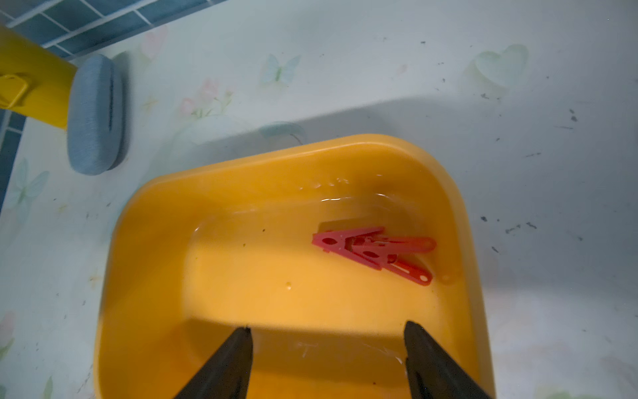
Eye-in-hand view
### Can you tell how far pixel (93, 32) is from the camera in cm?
About 37.3 centimetres.

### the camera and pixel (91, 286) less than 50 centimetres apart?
yes

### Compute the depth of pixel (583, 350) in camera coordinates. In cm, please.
Its depth is about 13.1 centimetres.

